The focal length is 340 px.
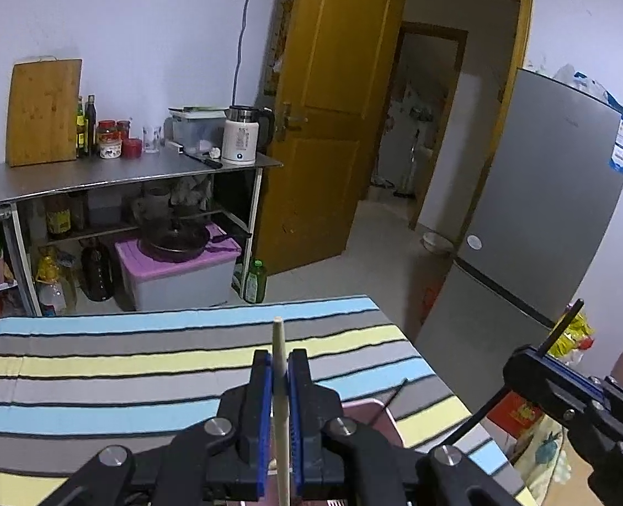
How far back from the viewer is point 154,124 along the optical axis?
4.542ft

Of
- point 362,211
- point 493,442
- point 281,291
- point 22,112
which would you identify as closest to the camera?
point 493,442

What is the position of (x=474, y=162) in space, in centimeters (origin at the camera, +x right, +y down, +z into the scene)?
(141.3, -78.6, 262.6)

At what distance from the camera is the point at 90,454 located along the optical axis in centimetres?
27.6

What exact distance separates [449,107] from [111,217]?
2751 mm

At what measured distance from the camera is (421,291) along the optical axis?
2199 millimetres

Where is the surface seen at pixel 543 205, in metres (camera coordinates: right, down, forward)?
(0.784, -0.168, 0.940)

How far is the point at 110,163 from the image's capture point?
3.698 ft

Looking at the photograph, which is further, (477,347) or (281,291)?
(281,291)

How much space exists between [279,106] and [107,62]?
31.73 inches

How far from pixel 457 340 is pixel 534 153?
77.4 cm

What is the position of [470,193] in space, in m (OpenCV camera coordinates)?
(1.398, -0.530, 2.722)

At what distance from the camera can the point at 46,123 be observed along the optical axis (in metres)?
0.98

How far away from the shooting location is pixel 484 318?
116.1 cm

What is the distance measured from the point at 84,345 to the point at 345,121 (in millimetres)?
1689

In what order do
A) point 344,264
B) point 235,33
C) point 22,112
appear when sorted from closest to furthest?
1. point 22,112
2. point 235,33
3. point 344,264

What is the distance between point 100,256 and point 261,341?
1.21 m

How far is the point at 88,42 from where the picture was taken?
0.98 metres

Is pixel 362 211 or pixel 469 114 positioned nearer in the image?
pixel 469 114

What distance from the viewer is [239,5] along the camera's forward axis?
135.1cm

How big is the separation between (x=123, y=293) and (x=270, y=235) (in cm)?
81.9

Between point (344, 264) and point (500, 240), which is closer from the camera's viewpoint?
point (500, 240)

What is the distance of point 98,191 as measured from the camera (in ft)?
4.06
